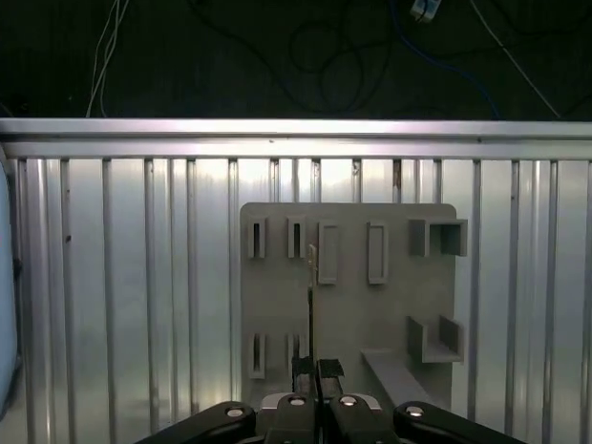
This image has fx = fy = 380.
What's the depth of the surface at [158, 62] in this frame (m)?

roughly 1.165 m

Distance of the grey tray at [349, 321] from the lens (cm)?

roughly 36.3 cm

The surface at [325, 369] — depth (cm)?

roughly 14.6 cm

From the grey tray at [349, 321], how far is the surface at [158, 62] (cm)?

roughly 110.2 cm

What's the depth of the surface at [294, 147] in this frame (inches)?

roughly 14.4 in

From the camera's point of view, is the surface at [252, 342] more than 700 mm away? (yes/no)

no

